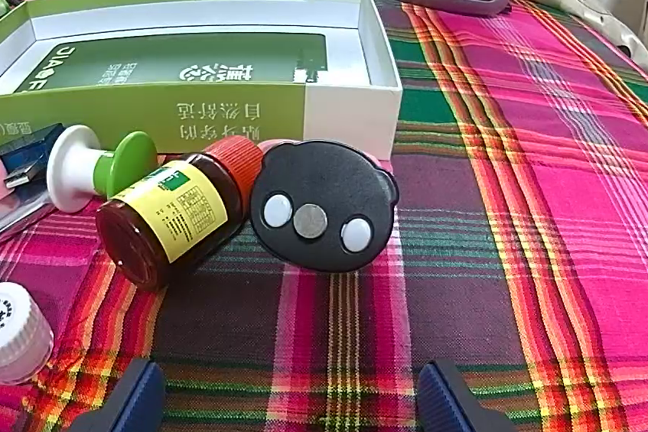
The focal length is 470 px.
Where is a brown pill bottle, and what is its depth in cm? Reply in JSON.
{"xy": [165, 222], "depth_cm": 13.0}
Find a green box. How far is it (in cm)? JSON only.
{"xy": [190, 64], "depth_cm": 25.2}
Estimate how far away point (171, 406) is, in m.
0.120
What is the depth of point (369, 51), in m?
0.241
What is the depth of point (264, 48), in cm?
26.6
